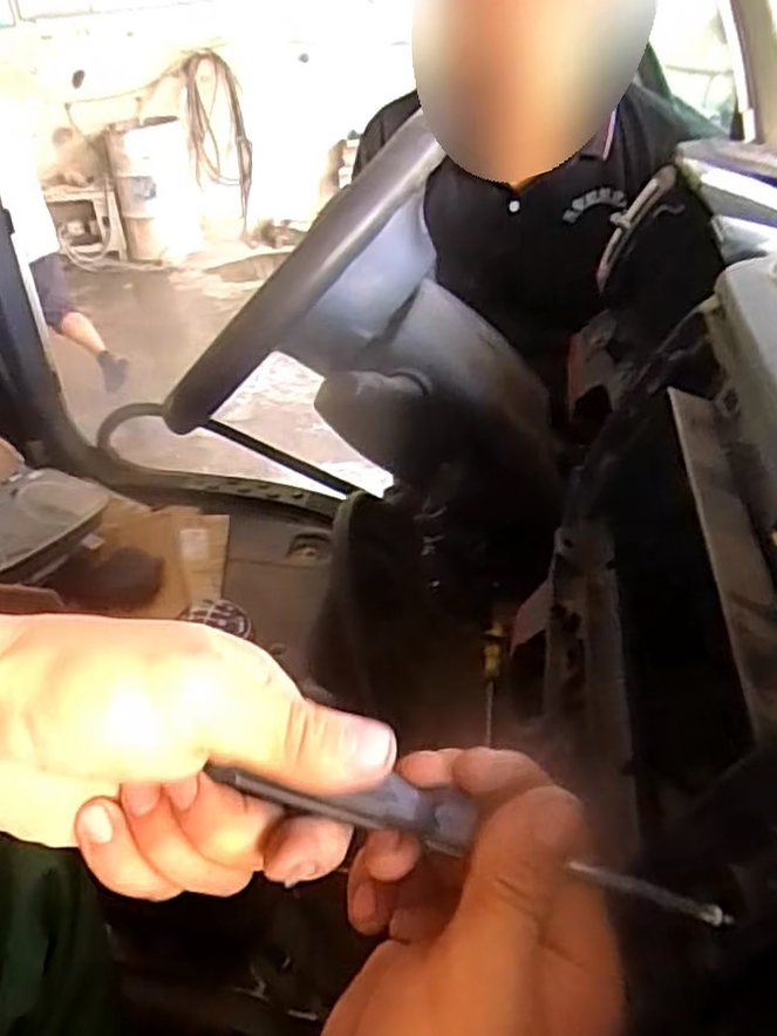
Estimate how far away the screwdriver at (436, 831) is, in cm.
23.5
